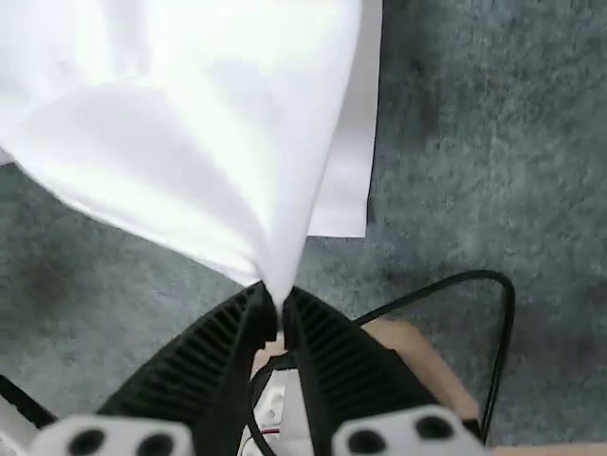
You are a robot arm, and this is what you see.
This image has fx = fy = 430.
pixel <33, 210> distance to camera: 21.9 cm
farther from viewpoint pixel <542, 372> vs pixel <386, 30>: Pixel <542, 372>
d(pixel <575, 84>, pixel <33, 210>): 25.6 cm
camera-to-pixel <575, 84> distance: 17.7 cm
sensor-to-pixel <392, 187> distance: 19.9 cm
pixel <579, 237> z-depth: 20.1 cm
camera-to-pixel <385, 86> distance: 18.3 cm
